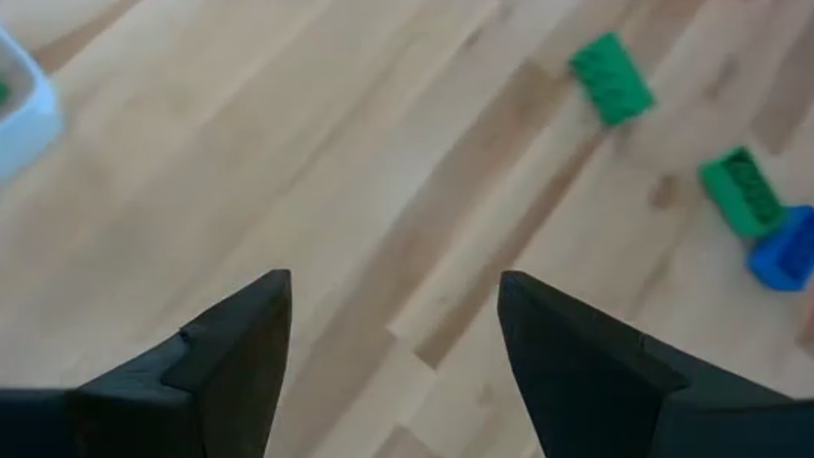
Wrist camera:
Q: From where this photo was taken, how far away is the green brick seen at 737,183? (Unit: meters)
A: 0.371 m.
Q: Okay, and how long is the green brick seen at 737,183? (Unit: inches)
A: 2.6 in.
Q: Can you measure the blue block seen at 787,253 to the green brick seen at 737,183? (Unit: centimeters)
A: 6.5 cm.
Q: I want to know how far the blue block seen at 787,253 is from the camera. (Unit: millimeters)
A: 370 mm.
